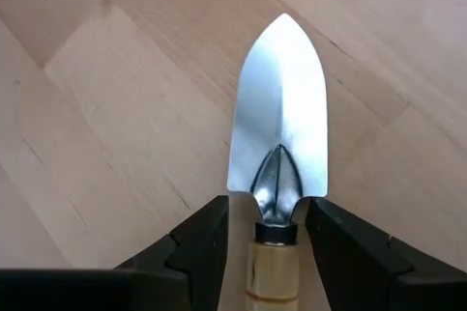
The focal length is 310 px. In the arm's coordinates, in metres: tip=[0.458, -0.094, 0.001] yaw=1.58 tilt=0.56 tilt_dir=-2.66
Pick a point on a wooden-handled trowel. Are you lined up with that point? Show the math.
Wooden-handled trowel: pixel (277, 161)
Where the gripper would land: (268, 209)
Error right in the image: about 0.004 m
Error up in the image: about 0.016 m
Image right, in the arm's axes = (cos(yaw), sin(yaw)) = (cos(1.58), sin(1.58)) = (-0.009, 1.000)
Image up, in the arm's axes = (-sin(yaw), cos(yaw)) = (-1.000, -0.009)
Move = error right * image right + error up * image up = 0.004 * (-0.009, 1.000) + 0.016 * (-1.000, -0.009) = (-0.016, 0.004) m
New position = tip + move = (0.458, -0.094) + (-0.016, 0.004) = (0.442, -0.090) m
Distance to move = sqrt((-0.016)^2 + 0.004^2) = 0.016 m
Lined up (within 0.02 m)? 0.016 < 0.02, so yes
